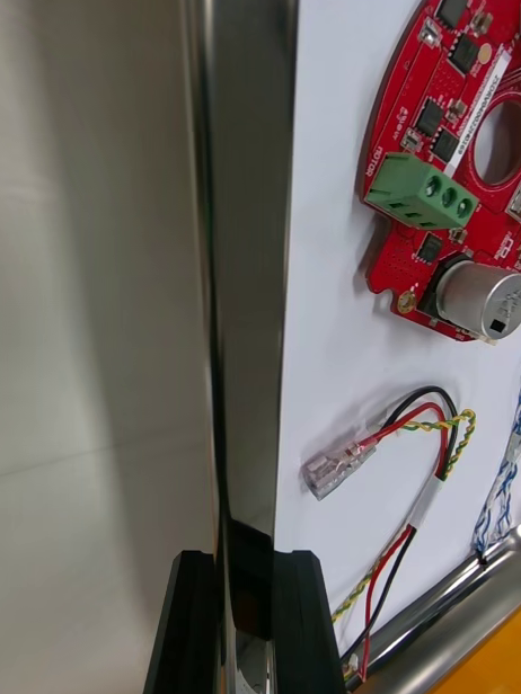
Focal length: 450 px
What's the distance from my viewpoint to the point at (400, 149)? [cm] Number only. 12.6
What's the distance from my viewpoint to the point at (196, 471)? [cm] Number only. 14.7
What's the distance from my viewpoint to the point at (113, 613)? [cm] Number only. 15.8
